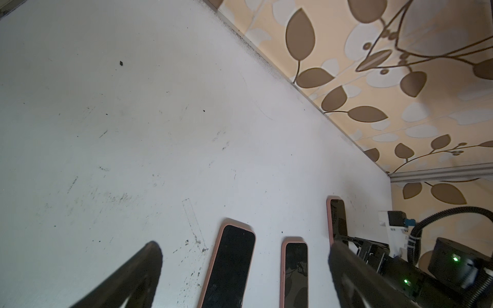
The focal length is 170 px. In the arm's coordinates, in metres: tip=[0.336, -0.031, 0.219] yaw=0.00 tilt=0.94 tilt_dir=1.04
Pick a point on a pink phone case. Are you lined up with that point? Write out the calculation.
Pink phone case: at (228, 222)
Where the gripper would land if lowered straight down: (164, 228)
Gap right in the picture ≈ 0.106 m
Gap up in the picture ≈ 0.004 m
Picture right, in the arm's axes = (cos(yaw), sin(yaw)) = (cos(0.00), sin(0.00)) = (1.000, 0.000)
Picture up, in the arm's axes = (-sin(yaw), cos(yaw)) = (0.000, 1.000)
Move = gap right · picture right + gap up · picture up = 0.106 · (1.000, 0.000) + 0.004 · (0.000, 1.000) = (0.106, 0.004) m
New position = tip + move = (0.336, -0.031) + (0.106, 0.004) = (0.442, -0.027) m
Length of the move = √(0.106² + 0.004²) = 0.106 m
Lined up (within 0.02 m)? 0.106 ≥ 0.02, so no
